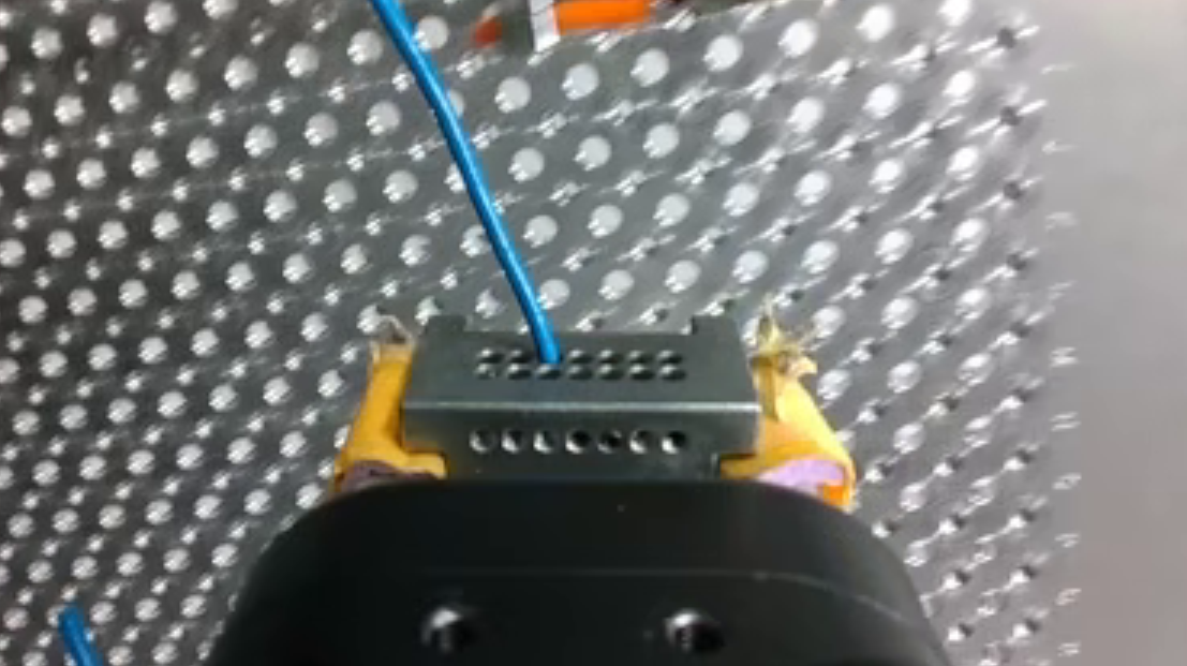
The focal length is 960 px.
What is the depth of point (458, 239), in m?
0.29
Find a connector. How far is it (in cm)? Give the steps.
Position in the image: (583, 416)
Endpoints: (406, 397), (754, 397)
Size in pixels = 754 − 406 = 348 px
Actual size ≈ 4.2 cm
Depth = focal length × actual size / size in pixels = 960 × 4.2 / 348 = 11.6 cm
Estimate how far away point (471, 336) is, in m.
0.13
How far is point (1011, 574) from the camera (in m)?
0.30
